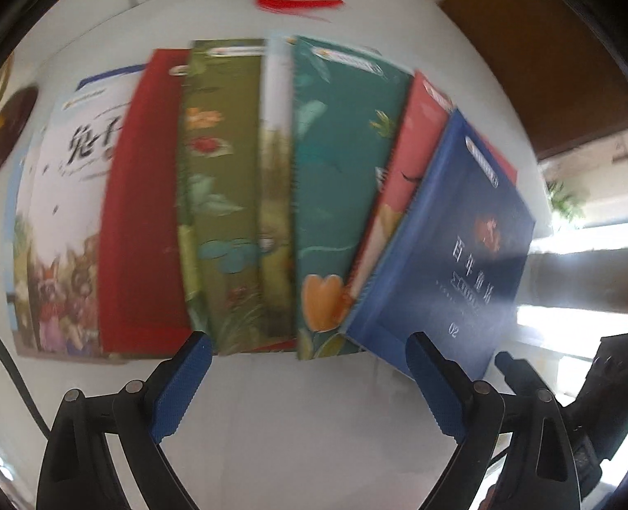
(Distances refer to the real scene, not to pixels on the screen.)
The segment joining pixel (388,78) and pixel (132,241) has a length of nineteen centimetres.
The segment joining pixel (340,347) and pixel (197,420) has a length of eleven centimetres.
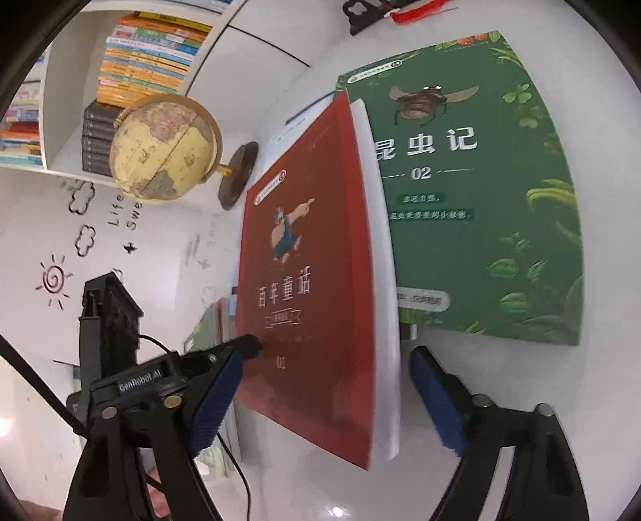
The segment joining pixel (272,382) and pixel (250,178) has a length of thirty-two centimetres.
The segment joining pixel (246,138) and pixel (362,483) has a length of fifty-eight centimetres.
